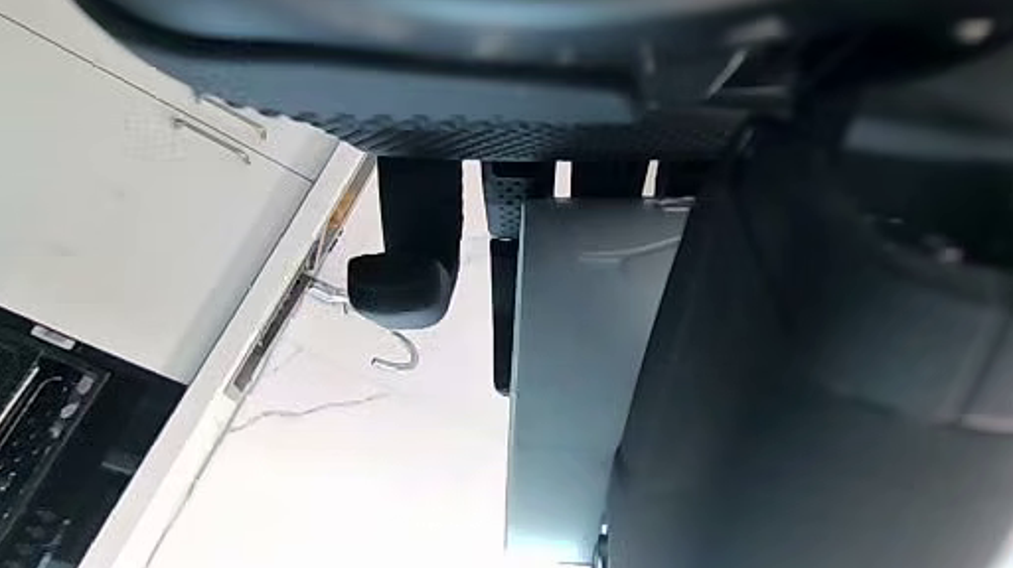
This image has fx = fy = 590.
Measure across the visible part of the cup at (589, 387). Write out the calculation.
Physical span ≈ 7.4 cm
Edge pixels: (572, 562), (608, 199)
Span in pixels = √((608 − 572)² + (562 − 199)²) = 365 px
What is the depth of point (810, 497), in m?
0.050
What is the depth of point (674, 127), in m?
0.071
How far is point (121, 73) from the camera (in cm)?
100.3
